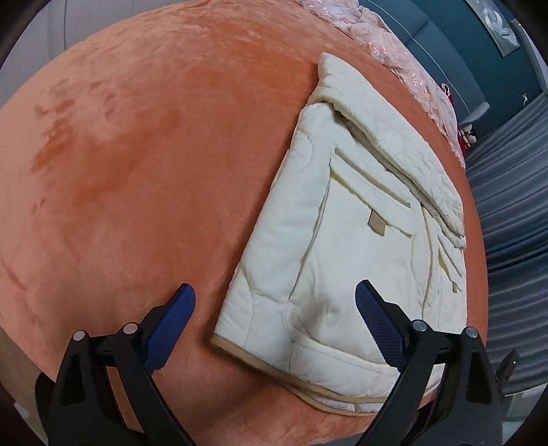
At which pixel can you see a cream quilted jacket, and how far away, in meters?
[356,240], 0.182 meters

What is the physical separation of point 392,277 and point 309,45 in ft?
1.732

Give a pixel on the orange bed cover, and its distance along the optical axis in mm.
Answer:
(136, 171), 125 mm

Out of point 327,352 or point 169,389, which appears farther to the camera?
point 327,352

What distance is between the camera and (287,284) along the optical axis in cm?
13.8

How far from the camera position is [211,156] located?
16.0cm

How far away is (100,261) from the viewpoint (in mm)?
96

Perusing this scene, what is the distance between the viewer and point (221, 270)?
5.32 inches

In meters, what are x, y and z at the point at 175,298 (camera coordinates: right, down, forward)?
(-0.048, 0.036, 0.091)

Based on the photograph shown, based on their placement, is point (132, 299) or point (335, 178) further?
point (335, 178)

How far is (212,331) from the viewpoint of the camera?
11.7 centimetres

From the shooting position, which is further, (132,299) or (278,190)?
(278,190)

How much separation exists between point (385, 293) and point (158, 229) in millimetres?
202

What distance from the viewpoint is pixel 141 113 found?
138 millimetres

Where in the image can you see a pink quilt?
(404, 61)

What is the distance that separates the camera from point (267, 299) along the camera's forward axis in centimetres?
12.8

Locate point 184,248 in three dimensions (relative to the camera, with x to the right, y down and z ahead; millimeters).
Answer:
(-58, 17, 127)

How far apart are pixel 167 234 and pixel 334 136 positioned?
0.618 ft

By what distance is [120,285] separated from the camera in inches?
3.88

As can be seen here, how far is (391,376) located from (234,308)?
166mm
